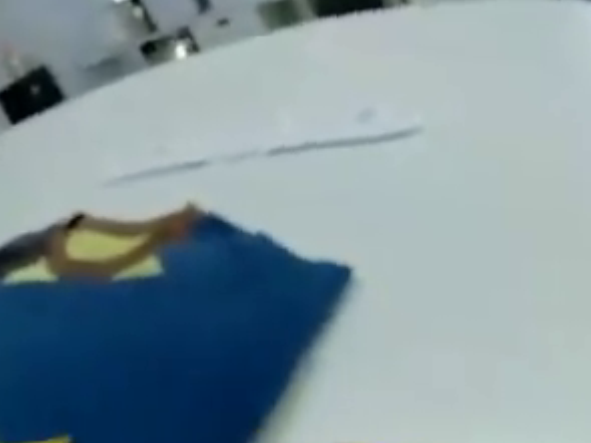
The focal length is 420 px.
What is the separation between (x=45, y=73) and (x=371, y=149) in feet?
8.727

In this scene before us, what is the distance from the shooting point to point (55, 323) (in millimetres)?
210

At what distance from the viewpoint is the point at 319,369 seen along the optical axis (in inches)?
6.19

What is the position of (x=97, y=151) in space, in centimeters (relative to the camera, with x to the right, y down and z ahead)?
(-25.5, -9.6, 50.1)

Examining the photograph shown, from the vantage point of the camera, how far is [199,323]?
0.188m

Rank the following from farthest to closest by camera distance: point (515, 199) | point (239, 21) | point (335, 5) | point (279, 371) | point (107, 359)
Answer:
point (335, 5) > point (239, 21) > point (515, 199) > point (107, 359) > point (279, 371)

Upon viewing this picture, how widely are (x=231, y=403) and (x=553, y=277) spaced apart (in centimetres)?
14.9

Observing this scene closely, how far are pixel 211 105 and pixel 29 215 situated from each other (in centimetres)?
25.5

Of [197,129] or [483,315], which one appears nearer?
[483,315]

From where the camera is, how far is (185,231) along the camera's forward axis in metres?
0.259

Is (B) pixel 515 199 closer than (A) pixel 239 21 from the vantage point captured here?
Yes

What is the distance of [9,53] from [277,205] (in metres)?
2.844

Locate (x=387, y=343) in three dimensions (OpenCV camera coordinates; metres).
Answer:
(0.038, 0.047, 0.160)

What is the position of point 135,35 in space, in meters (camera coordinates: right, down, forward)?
(-0.927, -1.180, 2.282)

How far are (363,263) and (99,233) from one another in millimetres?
200

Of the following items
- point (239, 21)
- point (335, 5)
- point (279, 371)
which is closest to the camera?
point (279, 371)

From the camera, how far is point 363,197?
0.249 m

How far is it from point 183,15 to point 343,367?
2428 mm

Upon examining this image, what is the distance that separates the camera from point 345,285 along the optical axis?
0.191 meters

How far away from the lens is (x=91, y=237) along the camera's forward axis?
289mm

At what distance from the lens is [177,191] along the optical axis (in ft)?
1.058

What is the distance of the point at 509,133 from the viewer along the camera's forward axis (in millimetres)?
268

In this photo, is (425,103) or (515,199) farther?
(425,103)
